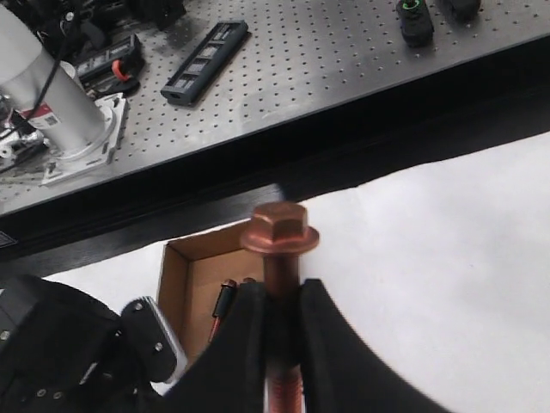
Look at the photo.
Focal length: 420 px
Prompt: Report the depth value at pixel (468, 292). A rough figure will do.
Response: Approx. 0.42 m.

Prompt: What's the distance to the copper bolt seen at (278, 233) from the camera position? A rough figure will do.
Response: Approx. 0.10 m.

Prompt: Judge whether pixel (123, 33) lies more than 0.5 m away from the camera.
Response: Yep.

Prompt: I'm checking: pixel (62, 151) further than 1.3 m from the camera?
Response: Nope.

Prompt: Pixel (203, 106) is it farther from camera than pixel (481, 217)?
Response: Yep.

